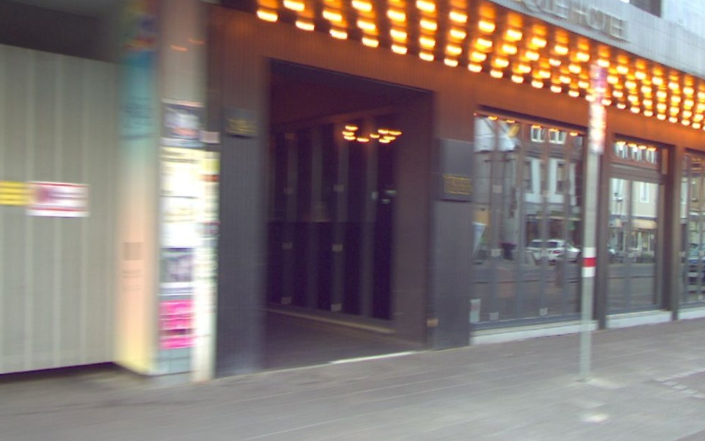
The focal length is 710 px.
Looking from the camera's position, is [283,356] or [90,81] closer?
[90,81]

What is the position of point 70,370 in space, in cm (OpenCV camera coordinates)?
(-276, 141, 696)

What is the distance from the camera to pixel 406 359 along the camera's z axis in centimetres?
785

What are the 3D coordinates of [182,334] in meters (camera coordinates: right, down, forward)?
(-1.54, 1.00, 6.47)

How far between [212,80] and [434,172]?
312 centimetres

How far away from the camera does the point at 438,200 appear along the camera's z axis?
8.63 metres

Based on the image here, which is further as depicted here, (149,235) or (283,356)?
(283,356)

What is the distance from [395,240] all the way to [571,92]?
3537mm

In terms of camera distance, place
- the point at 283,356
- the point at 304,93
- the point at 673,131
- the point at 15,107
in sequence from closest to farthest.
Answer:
1. the point at 15,107
2. the point at 283,356
3. the point at 304,93
4. the point at 673,131

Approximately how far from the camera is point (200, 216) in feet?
21.8

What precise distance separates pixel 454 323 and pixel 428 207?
1.43m

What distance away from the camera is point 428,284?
28.6 feet

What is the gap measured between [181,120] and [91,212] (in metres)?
1.24

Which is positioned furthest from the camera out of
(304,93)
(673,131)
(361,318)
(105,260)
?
(673,131)

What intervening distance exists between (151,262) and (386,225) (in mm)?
3816

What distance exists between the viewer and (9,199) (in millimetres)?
6304

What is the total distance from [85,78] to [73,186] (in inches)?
37.9

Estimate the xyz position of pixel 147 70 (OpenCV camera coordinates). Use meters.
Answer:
(-1.88, -1.31, 6.60)

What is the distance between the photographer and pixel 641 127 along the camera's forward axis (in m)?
11.8

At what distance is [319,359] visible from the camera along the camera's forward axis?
24.9 ft

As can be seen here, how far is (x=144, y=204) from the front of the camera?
6656 mm

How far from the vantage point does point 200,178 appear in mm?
6662

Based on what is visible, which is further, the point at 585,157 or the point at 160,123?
the point at 585,157
